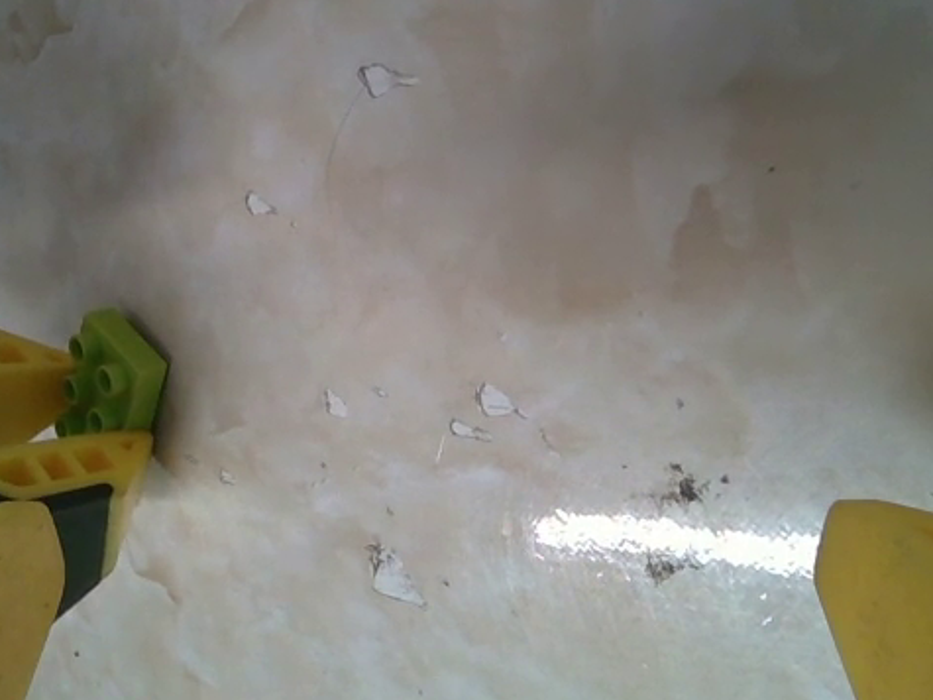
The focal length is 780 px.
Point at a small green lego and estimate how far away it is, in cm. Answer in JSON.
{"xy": [112, 388], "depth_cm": 22.6}
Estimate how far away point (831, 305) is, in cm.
11.6
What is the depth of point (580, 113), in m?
0.139
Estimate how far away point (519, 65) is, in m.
0.146
